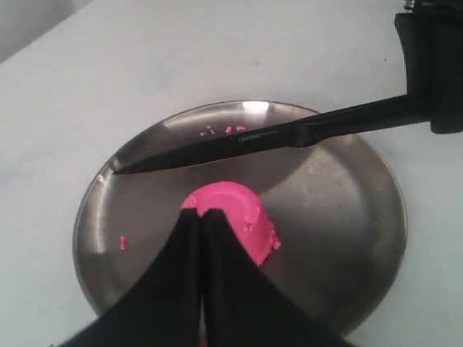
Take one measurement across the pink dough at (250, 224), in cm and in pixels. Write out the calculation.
Actual size ≈ 7.5 cm
Edge pixels: (201, 187), (280, 247)
Apparent size = √((280 − 201)² + (247 − 187)²) = 99 px
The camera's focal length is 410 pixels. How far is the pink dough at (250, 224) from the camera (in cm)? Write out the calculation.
Distance from the camera = focal length × actual size / apparent size = 410 × 7.5 / 99 = 31.1 cm
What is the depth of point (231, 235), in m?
0.098
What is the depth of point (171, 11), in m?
0.697
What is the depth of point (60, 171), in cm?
42.6
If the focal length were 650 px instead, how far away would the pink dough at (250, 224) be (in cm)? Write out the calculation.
Distance from the camera = focal length × actual size / apparent size = 650 × 7.5 / 99 = 49.2 cm
